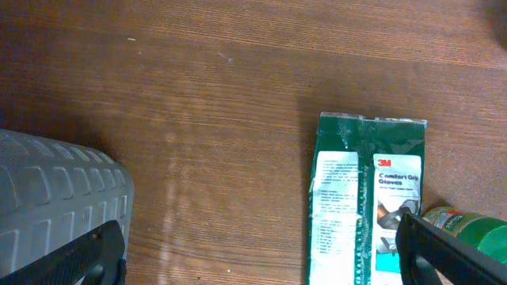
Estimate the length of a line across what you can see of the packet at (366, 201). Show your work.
True span: about 13.0 cm
Endpoints: (310, 198), (421, 205)
Apparent span = sqrt((421 - 310)^2 + (205 - 198)^2) = 111 px
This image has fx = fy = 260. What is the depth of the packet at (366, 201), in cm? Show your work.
Depth = focal length * true span / apparent span = 260 * 13.0 / 111 = 30.5 cm
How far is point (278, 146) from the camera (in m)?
0.314
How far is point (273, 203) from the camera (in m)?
0.311
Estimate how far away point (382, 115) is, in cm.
31.5
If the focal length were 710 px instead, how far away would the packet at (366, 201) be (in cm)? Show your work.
Depth = focal length * true span / apparent span = 710 * 13.0 / 111 = 83.2 cm
